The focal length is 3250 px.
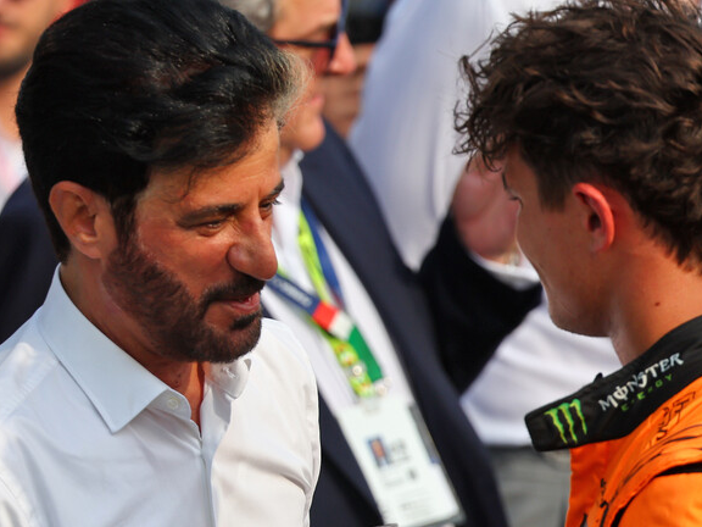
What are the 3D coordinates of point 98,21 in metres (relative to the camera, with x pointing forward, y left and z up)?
(4.21, 0.33, 0.31)

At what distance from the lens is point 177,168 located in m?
4.17

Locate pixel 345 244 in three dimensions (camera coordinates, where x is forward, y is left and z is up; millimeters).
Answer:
(6787, 11, 39)

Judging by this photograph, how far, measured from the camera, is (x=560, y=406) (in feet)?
14.9

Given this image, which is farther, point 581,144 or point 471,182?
point 471,182

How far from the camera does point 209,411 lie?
4487mm

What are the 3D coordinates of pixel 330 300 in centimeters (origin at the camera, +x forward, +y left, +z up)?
(658, 4, -8)

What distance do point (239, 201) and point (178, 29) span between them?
0.24m

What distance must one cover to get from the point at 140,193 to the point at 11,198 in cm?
169

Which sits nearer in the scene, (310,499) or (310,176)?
(310,499)

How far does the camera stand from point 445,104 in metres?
7.55

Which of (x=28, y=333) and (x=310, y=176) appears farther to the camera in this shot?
(x=310, y=176)

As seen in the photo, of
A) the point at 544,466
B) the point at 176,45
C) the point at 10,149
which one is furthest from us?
the point at 10,149

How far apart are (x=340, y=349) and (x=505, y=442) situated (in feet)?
4.61

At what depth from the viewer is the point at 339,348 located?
21.3ft

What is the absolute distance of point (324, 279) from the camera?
664cm

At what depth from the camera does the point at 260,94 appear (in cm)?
428

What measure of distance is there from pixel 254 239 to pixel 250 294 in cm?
10

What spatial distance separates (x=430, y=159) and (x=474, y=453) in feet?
3.73

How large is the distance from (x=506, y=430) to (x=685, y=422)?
3.73 m

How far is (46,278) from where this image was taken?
18.2ft

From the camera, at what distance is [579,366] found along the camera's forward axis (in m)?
7.72

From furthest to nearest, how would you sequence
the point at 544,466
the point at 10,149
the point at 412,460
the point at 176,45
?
the point at 10,149 → the point at 544,466 → the point at 412,460 → the point at 176,45
